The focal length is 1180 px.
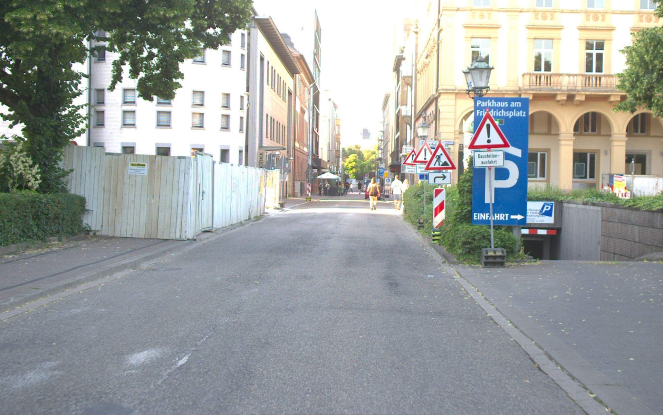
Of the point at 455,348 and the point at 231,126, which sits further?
the point at 231,126

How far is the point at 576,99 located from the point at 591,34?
13.7 ft

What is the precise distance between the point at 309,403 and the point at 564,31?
2646 inches

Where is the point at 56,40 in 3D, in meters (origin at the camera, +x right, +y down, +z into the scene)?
(-6.29, -3.71, 27.23)

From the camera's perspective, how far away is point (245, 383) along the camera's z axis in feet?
30.0

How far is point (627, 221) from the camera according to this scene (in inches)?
1221

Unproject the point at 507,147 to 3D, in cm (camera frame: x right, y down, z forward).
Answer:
(345, -107, 2297)

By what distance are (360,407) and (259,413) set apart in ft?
2.56

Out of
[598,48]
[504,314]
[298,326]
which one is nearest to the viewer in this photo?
[298,326]

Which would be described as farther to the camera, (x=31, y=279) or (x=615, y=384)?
(x=31, y=279)

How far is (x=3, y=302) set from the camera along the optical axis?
1401 cm

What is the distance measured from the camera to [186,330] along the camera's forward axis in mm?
12446

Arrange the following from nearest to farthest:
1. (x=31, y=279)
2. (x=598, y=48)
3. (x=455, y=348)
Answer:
(x=455, y=348) → (x=31, y=279) → (x=598, y=48)

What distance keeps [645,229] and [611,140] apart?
4957 cm

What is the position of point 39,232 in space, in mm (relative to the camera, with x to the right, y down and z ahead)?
(-5759, 568, 23508)

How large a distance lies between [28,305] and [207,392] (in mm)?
6237

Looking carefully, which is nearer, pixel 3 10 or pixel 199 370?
pixel 199 370

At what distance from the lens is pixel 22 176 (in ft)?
90.2

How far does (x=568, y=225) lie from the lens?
129 feet

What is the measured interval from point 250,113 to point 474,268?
47.4 metres

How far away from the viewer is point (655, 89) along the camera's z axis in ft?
119

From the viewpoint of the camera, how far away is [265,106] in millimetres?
73560

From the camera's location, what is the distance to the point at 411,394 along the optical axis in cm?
905
